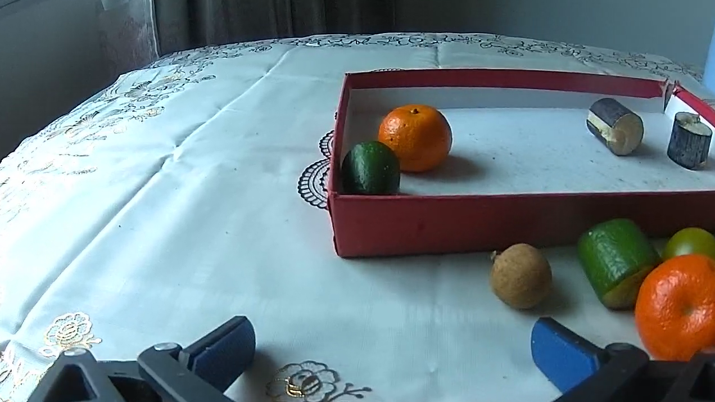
[INFO] the brown longan aperture needed (centimeters): 2.5
[INFO] the loose orange at pixel column 687, row 307 ↔ the dark green fruit at pixel column 371, row 168 distance (centimeters): 15.3
[INFO] sensor-to-red tray distance (centimeters): 18.1
[INFO] camera range to the tray orange at pixel column 416, row 138 (centimeters): 23.2
